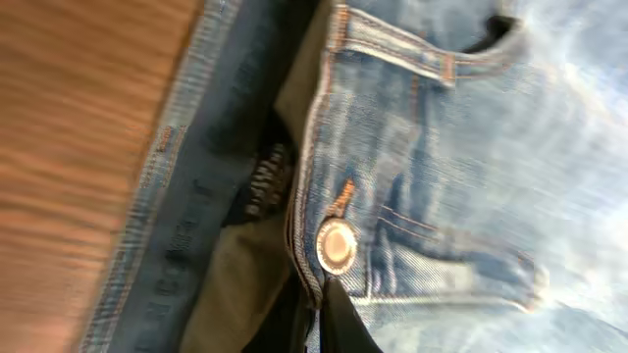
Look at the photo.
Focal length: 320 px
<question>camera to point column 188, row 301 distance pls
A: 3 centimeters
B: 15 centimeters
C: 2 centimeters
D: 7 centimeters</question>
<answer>B</answer>
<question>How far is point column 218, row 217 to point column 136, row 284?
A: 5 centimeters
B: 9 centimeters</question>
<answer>A</answer>
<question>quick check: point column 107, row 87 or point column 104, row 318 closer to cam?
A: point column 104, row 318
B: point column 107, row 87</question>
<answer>B</answer>
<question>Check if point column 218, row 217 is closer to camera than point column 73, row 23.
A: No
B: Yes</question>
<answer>A</answer>
